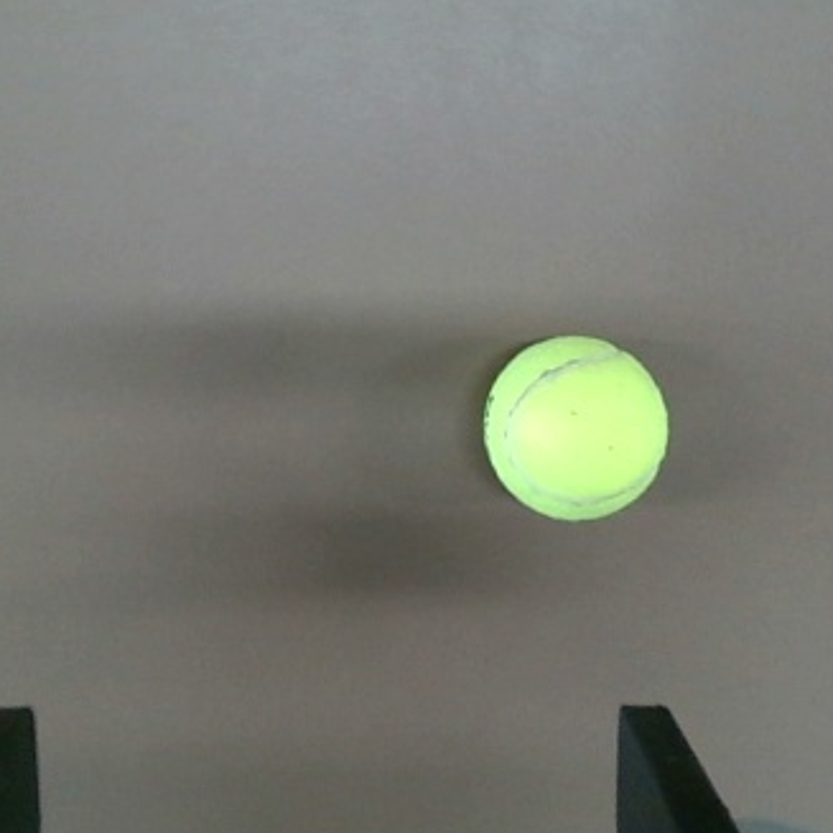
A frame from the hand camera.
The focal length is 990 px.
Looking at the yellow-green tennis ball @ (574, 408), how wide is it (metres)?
The yellow-green tennis ball @ (574, 408) is roughly 0.066 m across.

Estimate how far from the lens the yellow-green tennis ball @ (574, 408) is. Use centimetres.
The estimated depth of the yellow-green tennis ball @ (574, 408) from the camera is 34.5 cm.

